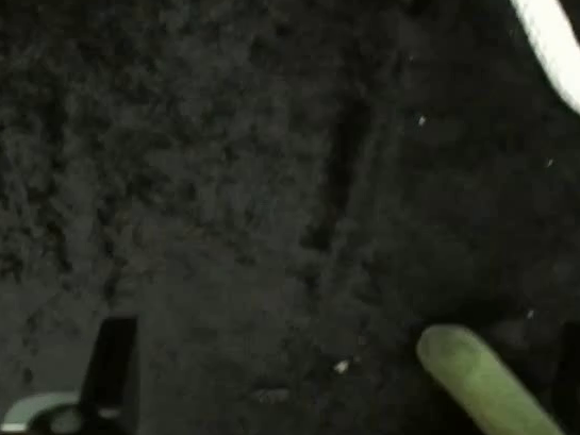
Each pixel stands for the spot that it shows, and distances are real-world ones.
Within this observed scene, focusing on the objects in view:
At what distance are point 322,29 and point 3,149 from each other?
0.450 ft

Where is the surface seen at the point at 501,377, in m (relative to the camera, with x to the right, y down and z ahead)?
(0.067, 0.051, 0.256)

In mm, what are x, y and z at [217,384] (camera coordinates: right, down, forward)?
(-29, 67, 311)

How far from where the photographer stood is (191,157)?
12.23 inches

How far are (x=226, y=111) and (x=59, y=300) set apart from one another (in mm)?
103

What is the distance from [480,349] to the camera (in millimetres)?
262

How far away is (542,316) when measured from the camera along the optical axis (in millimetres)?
310

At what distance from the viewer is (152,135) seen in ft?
1.02

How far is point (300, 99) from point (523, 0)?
89 millimetres

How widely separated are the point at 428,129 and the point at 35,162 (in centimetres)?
15.7

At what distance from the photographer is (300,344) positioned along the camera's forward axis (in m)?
0.31

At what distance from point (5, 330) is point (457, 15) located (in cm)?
21.8

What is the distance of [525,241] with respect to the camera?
310 millimetres

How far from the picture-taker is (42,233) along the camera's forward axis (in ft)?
1.02

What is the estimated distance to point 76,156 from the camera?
0.31 metres

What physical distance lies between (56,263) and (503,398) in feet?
0.58

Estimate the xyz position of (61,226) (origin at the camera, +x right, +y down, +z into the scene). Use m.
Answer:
(-0.093, 0.003, 0.311)

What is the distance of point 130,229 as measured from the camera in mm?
311
